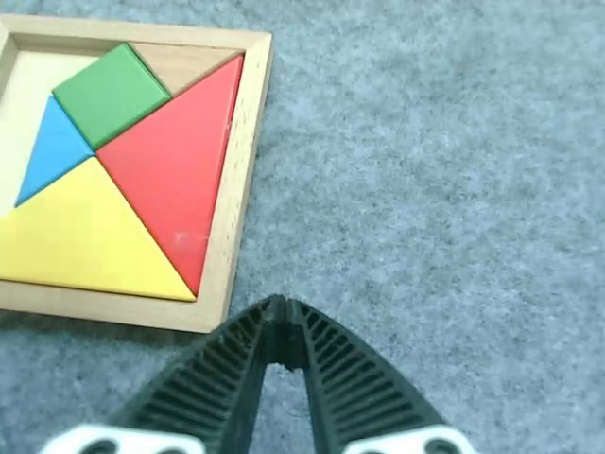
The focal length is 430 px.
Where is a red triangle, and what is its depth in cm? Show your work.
Position in the image: (164, 163)
Edges: (98, 151), (219, 175)
Apparent size = √((219 − 98)² + (175 − 151)²) = 123 px
True size ≈ 4.6 cm
Depth = focal length × true size ÷ apparent size = 430 × 4.6 ÷ 123 = 16.1 cm
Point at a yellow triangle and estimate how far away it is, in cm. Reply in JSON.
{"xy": [77, 235], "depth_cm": 14.9}
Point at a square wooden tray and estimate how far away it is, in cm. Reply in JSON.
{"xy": [49, 46], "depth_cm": 17.8}
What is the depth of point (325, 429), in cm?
8.0
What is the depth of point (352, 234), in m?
0.15
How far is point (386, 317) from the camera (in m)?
0.15
